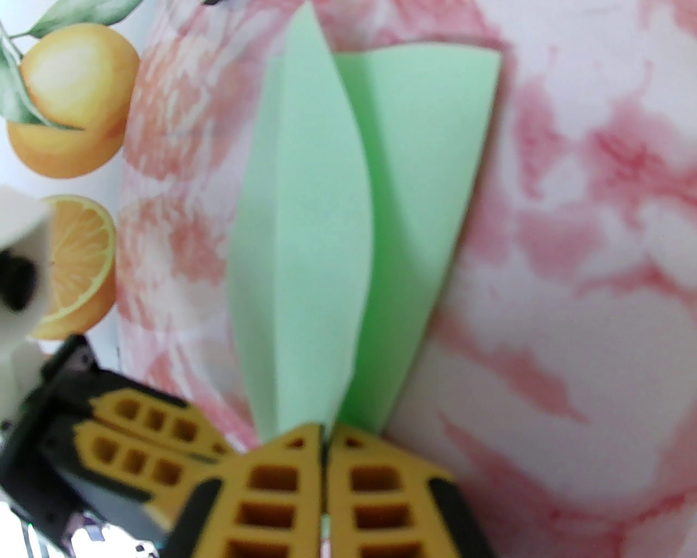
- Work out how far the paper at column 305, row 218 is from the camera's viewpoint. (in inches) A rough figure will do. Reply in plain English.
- The paper at column 305, row 218 sits 4 in from the camera.
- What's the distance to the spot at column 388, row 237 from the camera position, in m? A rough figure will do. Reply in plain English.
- The camera is separated from the spot at column 388, row 237 by 0.08 m.
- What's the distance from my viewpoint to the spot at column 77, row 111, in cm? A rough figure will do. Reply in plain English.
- The spot at column 77, row 111 has a depth from the camera of 44 cm.
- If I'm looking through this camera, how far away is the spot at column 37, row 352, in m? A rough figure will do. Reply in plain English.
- The spot at column 37, row 352 sits 0.11 m from the camera.
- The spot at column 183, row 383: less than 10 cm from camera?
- No.
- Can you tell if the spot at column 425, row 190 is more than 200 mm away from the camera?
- No.
